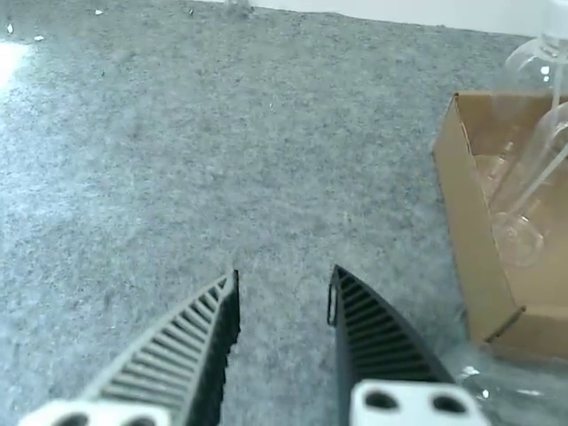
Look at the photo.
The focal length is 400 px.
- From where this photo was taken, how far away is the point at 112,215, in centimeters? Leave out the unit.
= 25.3
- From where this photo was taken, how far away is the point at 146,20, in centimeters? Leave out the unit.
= 36.4
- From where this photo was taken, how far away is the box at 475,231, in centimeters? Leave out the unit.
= 20.7
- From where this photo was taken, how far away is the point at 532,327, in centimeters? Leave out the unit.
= 17.0
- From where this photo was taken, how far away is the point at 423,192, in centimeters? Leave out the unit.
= 24.5
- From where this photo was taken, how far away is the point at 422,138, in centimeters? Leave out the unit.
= 27.0
